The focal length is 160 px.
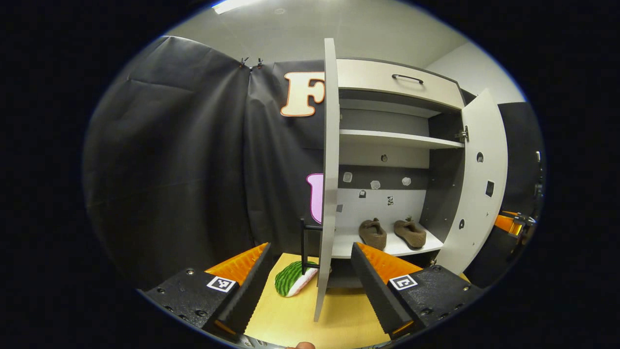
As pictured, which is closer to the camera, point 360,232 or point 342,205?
point 360,232

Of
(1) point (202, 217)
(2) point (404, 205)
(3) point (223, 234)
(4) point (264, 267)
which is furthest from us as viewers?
(2) point (404, 205)

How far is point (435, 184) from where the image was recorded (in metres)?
0.539

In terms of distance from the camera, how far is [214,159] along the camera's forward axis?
1.736 ft

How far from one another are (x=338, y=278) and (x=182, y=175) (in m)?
0.728

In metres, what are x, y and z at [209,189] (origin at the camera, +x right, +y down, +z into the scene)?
(-0.382, 0.061, 0.502)

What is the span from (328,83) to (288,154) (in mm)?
571

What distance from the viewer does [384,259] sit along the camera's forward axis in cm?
9.7

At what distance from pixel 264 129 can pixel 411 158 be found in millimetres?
719

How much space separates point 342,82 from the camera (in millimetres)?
378

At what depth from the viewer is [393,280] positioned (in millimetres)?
61

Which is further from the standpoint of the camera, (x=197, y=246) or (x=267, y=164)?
(x=267, y=164)

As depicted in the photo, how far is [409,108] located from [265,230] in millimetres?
930

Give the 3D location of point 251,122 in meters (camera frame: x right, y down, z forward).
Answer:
(-0.286, -0.290, 0.684)

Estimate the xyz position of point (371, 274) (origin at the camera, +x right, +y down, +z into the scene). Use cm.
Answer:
(4.2, 7.8, 8.0)

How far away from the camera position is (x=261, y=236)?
74.0 centimetres

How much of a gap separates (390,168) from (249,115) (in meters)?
0.726

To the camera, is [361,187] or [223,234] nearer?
[223,234]

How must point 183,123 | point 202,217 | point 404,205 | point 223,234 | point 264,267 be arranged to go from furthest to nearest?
point 404,205 > point 223,234 > point 202,217 > point 183,123 > point 264,267

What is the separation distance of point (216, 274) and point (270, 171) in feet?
2.213

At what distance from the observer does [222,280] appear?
0.061 m

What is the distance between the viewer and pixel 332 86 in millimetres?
161

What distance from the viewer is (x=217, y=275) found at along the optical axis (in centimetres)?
6.9
